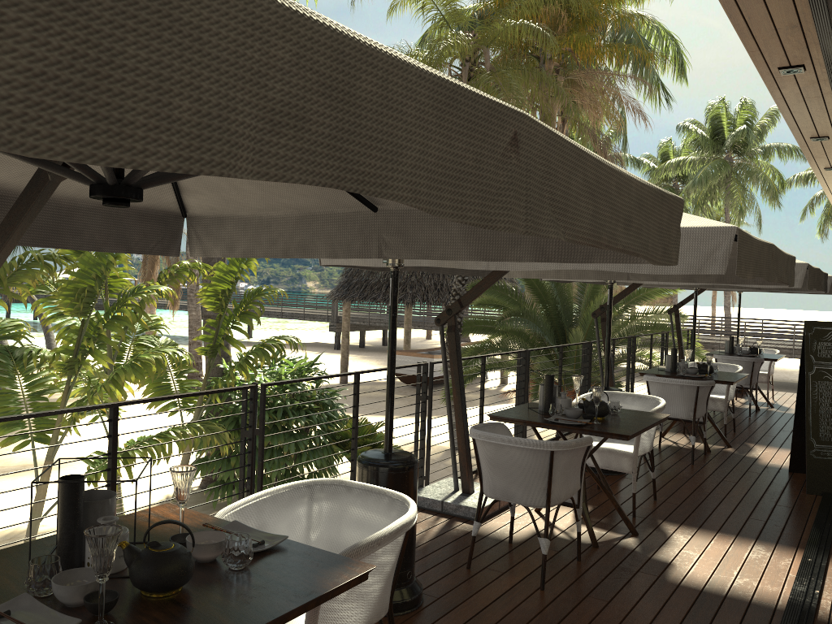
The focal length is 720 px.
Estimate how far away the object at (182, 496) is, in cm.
220.8
